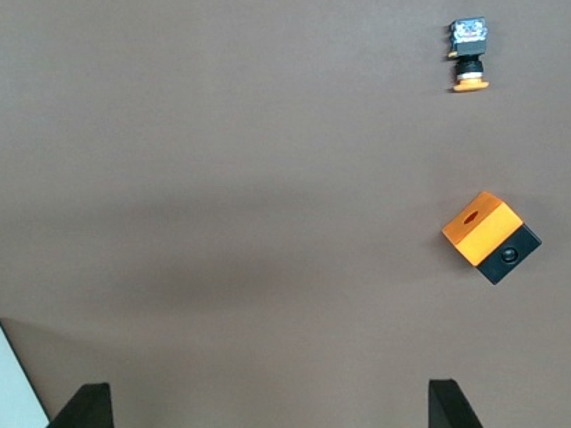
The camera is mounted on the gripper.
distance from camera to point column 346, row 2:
604 mm.
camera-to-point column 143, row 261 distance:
690 mm.
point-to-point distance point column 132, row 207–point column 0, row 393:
278 mm.
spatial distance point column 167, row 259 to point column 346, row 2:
380 mm.
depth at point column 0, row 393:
675 mm.
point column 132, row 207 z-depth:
676 mm.
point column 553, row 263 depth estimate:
651 mm.
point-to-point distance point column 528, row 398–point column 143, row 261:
526 mm.
